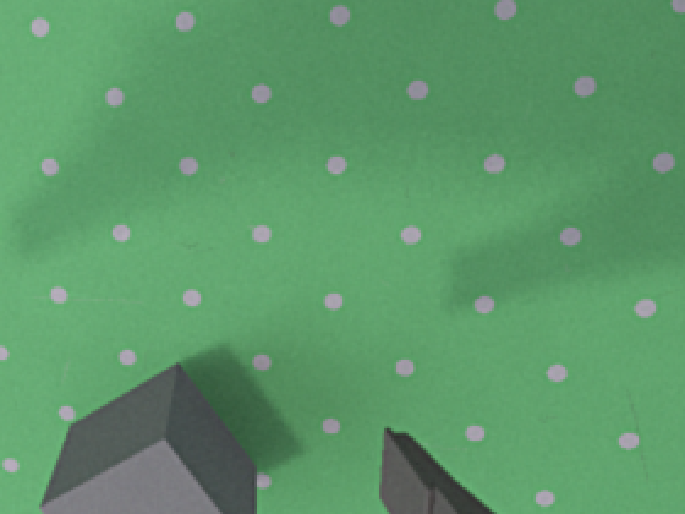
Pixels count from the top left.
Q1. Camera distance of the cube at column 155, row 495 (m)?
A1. 0.18 meters

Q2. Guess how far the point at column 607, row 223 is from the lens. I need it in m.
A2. 0.21 meters

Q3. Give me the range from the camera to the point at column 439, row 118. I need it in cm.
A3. 20 centimeters

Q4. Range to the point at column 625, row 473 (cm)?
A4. 23 centimeters

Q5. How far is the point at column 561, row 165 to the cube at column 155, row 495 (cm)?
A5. 11 centimeters

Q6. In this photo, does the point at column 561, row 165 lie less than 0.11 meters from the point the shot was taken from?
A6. no

